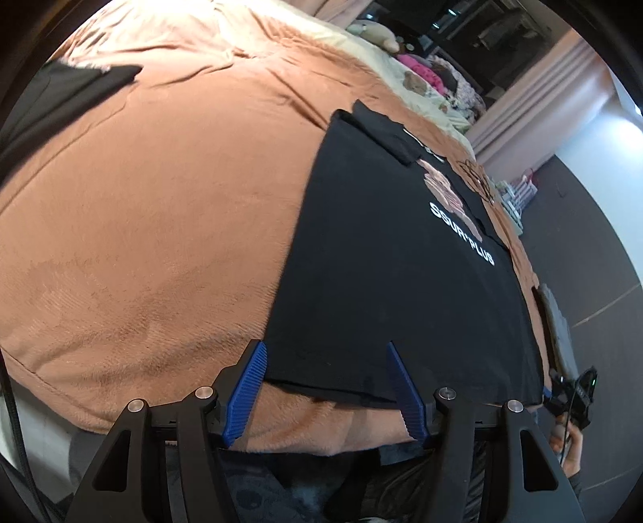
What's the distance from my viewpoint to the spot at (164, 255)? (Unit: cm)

12.0 cm from the camera.

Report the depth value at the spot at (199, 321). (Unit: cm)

11.5 cm from the camera.

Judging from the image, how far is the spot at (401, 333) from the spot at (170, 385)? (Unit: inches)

It's about 6.1 in.

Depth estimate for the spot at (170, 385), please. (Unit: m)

Maybe 0.092 m.

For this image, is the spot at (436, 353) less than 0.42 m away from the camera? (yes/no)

Yes

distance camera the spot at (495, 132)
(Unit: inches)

Approximately 47.4 in.

